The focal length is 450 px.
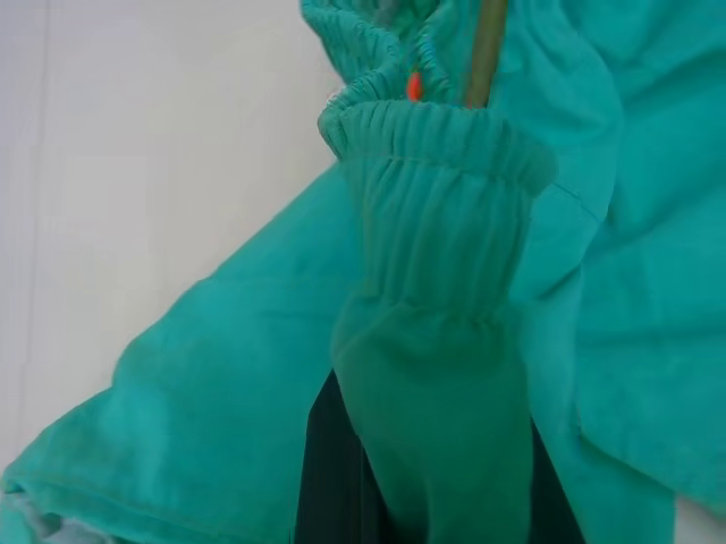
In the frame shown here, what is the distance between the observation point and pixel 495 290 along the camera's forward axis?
6.1cm

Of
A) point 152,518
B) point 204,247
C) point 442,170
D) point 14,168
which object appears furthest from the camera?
point 14,168

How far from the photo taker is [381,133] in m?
0.064

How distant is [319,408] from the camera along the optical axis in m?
0.063

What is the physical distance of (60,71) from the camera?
1.010 ft

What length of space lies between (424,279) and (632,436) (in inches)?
4.09

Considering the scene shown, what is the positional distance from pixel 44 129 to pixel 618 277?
34.5cm

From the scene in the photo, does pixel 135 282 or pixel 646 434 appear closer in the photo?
pixel 646 434

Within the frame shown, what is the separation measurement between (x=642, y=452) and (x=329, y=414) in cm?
10.8

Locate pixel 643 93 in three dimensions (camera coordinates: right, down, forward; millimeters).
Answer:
(95, -62, 148)

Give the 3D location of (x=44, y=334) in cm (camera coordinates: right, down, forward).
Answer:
(-16.9, 3.2, 23.4)

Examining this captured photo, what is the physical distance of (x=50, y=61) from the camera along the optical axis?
1.038 feet

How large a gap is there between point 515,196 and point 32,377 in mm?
263

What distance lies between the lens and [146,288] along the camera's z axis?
0.216m

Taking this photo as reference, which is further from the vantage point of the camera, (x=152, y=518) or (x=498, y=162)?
(x=152, y=518)

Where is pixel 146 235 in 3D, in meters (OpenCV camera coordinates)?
(-0.110, -0.020, 0.225)

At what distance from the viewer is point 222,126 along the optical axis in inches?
8.93

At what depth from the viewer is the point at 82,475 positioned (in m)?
0.128

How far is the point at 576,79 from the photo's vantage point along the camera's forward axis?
138 mm

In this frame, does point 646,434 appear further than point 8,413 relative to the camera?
No

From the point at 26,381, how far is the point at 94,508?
145 mm

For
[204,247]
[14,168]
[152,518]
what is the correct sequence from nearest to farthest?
1. [152,518]
2. [204,247]
3. [14,168]
